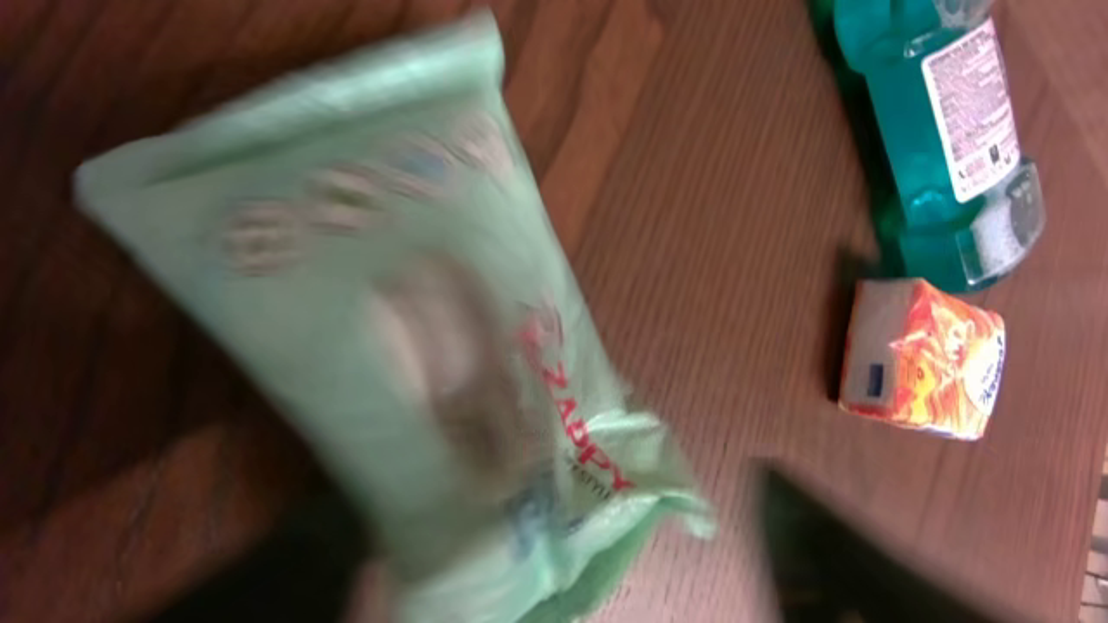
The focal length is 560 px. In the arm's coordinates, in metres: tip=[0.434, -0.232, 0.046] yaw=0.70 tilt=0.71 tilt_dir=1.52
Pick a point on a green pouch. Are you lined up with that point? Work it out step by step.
Green pouch: at (329, 215)
Spot straight below the gripper: (524, 503)
Gap right in the image ≈ -0.032 m
Gap up in the image ≈ 0.052 m
Image right, in the arm's axes = (cos(yaw), sin(yaw)) = (cos(0.70), sin(0.70)) = (0.765, 0.644)
Image up, in the arm's axes = (-sin(yaw), cos(yaw)) = (-0.644, 0.765)
Move = gap right × image right + gap up × image up = -0.032 × (0.765, 0.644) + 0.052 × (-0.644, 0.765) = (-0.058, 0.019) m
New position = tip + move = (0.434, -0.232) + (-0.058, 0.019) = (0.376, -0.213) m
Distance to move = √((-0.058)² + 0.019²) = 0.061 m
Lined up (within 0.02 m)? 0.061 ≥ 0.02, so no
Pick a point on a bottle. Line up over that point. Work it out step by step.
Bottle: at (963, 224)
Spot straight below the gripper: (524, 503)
Gap right in the image ≈ 0.194 m
Gap up in the image ≈ 0.076 m
Image right, in the arm's axes = (cos(yaw), sin(yaw)) = (cos(0.70), sin(0.70)) = (0.765, 0.644)
Image up, in the arm's axes = (-sin(yaw), cos(yaw)) = (-0.644, 0.765)
Move = gap right × image right + gap up × image up = 0.194 × (0.765, 0.644) + 0.076 × (-0.644, 0.765) = (0.099, 0.183) m
New position = tip + move = (0.434, -0.232) + (0.099, 0.183) = (0.533, -0.049) m
Distance to move = √(0.099² + 0.183²) = 0.208 m
Lined up before moving (within 0.02 m)? 0.208 ≥ 0.02, so no
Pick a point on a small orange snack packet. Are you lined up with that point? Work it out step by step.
Small orange snack packet: at (925, 340)
Spot straight below the gripper: (524, 503)
Gap right in the image ≈ 0.167 m
Gap up in the image ≈ 0.031 m
Image right, in the arm's axes = (cos(yaw), sin(yaw)) = (cos(0.70), sin(0.70)) = (0.765, 0.644)
Image up, in the arm's axes = (-sin(yaw), cos(yaw)) = (-0.644, 0.765)
Move = gap right × image right + gap up × image up = 0.167 × (0.765, 0.644) + 0.031 × (-0.644, 0.765) = (0.108, 0.131) m
New position = tip + move = (0.434, -0.232) + (0.108, 0.131) = (0.542, -0.101) m
Distance to move = √(0.108² + 0.131²) = 0.170 m
Lined up (within 0.02 m)? 0.170 ≥ 0.02, so no
